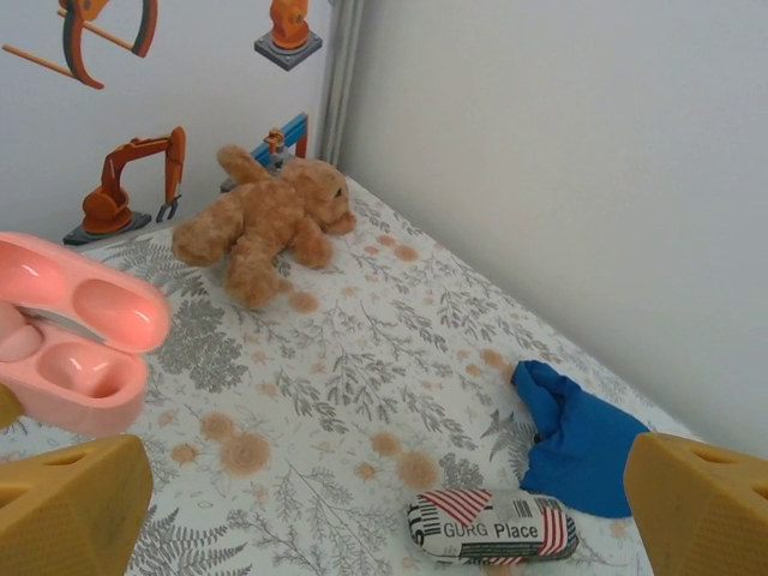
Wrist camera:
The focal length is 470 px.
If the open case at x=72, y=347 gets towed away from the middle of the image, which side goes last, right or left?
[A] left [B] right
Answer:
B
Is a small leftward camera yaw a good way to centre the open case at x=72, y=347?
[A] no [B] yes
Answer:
B
